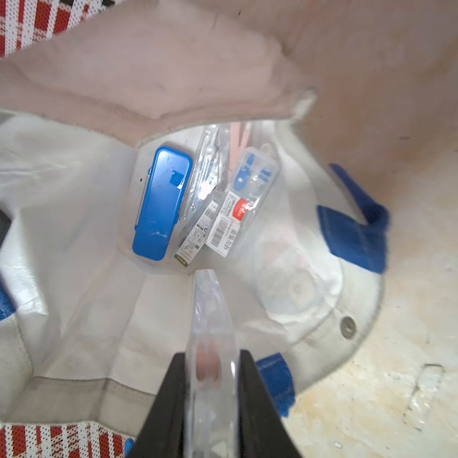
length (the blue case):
14 centimeters
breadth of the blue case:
5 centimeters
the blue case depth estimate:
33 centimeters
